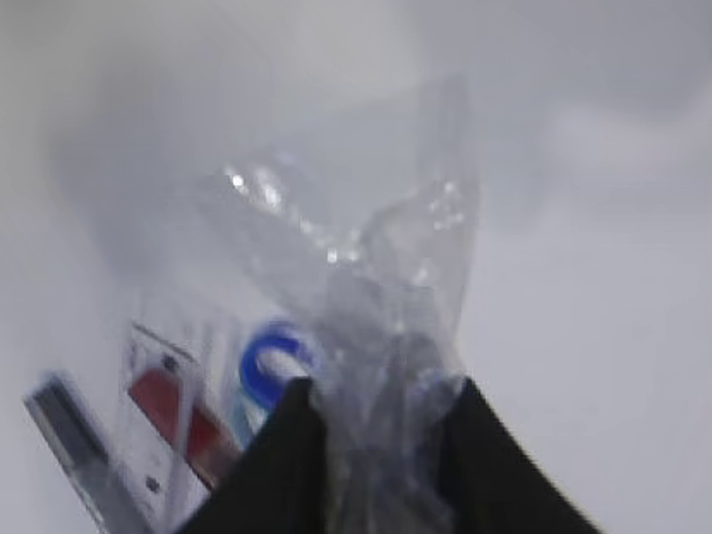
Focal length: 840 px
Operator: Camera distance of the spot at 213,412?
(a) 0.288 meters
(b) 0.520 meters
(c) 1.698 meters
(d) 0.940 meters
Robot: (a)
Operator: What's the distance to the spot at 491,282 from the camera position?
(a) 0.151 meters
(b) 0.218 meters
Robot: (b)
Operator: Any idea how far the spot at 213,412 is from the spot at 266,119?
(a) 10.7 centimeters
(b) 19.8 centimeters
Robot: (a)
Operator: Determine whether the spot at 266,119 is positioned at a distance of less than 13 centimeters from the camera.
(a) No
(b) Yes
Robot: (a)
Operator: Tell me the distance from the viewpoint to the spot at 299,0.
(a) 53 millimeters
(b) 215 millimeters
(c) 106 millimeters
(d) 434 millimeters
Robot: (b)
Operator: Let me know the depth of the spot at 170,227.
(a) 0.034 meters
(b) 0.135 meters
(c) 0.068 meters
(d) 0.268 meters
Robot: (d)
